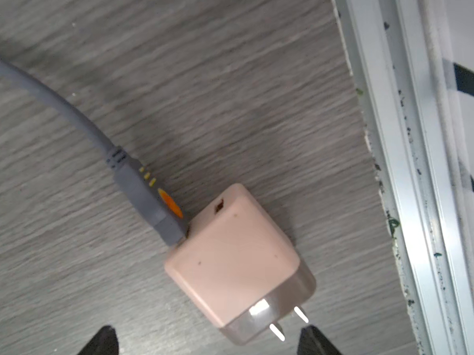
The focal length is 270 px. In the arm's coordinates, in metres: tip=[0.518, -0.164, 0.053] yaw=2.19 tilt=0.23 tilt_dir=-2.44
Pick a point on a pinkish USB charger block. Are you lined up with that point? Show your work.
Pinkish USB charger block: pixel (236, 266)
Going straight down, the gripper lands at: (215, 323)
Gap right in the picture: about 0.008 m
Gap up in the picture: about 0.021 m
Picture right, in the arm's axes = (cos(yaw), sin(yaw)) = (cos(2.19), sin(2.19)) = (-0.580, 0.814)
Picture up, in the arm's axes = (-sin(yaw), cos(yaw)) = (-0.814, -0.580)
Move = gap right * picture right + gap up * picture up = 0.008 * (-0.580, 0.814) + 0.021 * (-0.814, -0.580) = (-0.022, -0.006) m
Goal = tip + move = (0.518, -0.164) + (-0.022, -0.006) = (0.496, -0.170) m
Distance to move = sqrt((-0.022)^2 + (-0.006)^2) = 0.023 m
Lined up (within 0.02 m)? 0.023 >= 0.02, so no
